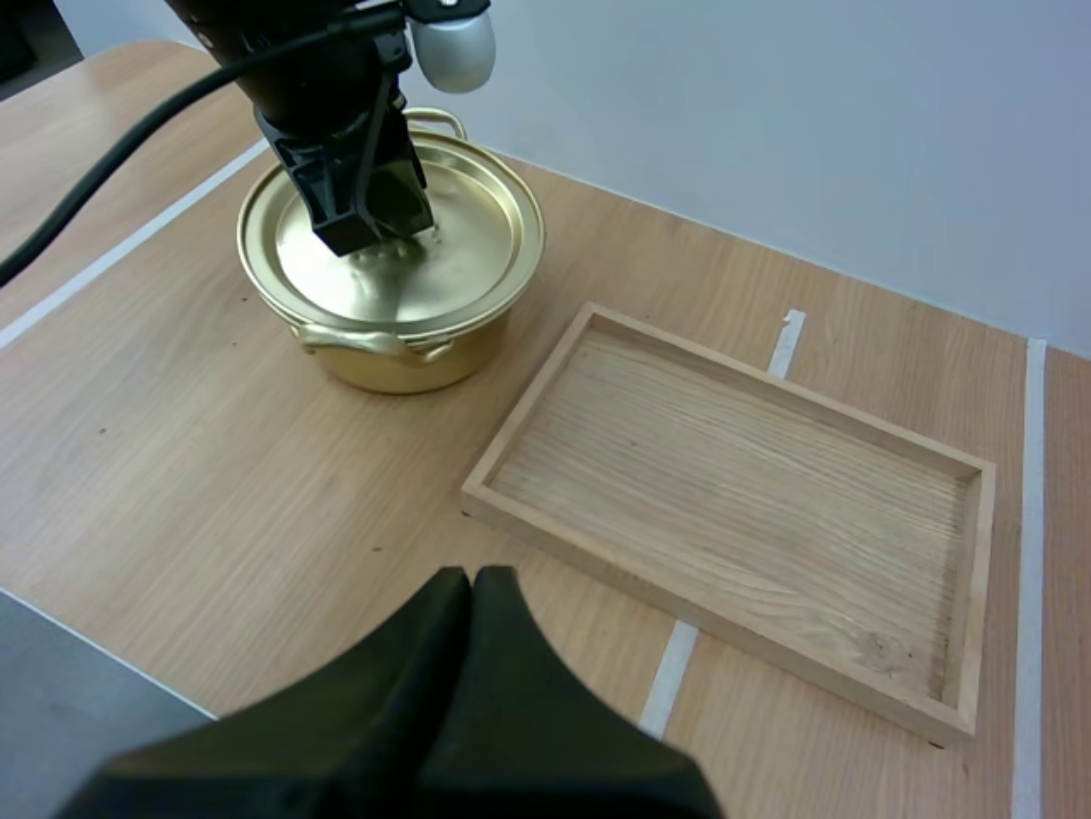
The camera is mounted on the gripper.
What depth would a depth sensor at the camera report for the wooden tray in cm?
38.0

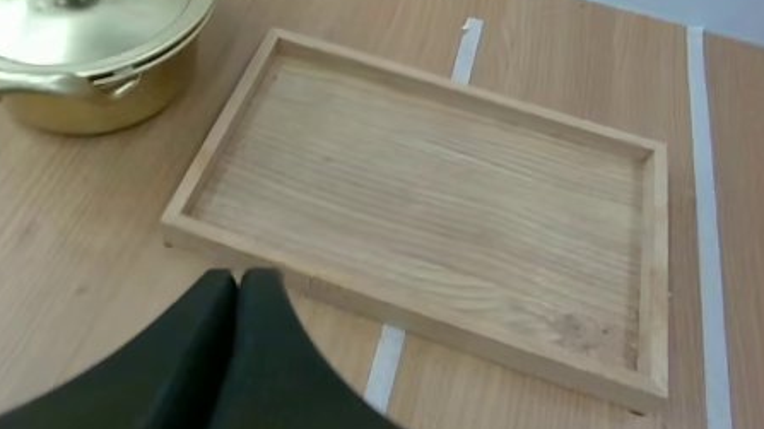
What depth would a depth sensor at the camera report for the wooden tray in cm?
38.3

